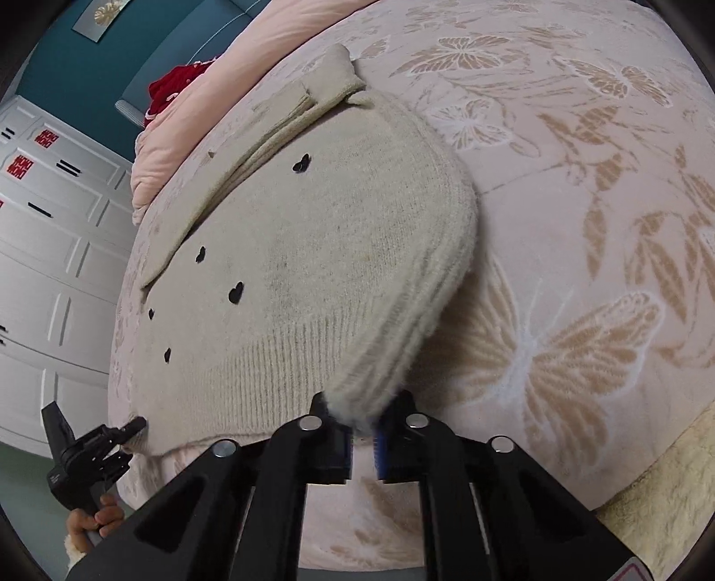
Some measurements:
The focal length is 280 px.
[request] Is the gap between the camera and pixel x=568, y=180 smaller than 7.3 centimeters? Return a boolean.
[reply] False
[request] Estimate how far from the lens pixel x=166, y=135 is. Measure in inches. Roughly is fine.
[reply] Maybe 26 inches.
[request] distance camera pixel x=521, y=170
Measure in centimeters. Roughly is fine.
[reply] It's roughly 13 centimeters from the lens.
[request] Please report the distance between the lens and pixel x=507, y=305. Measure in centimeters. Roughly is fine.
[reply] Depth: 11 centimeters.
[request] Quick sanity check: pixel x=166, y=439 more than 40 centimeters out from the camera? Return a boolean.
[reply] False
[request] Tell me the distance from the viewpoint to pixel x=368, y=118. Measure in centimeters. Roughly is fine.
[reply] Roughly 20 centimeters from the viewpoint.
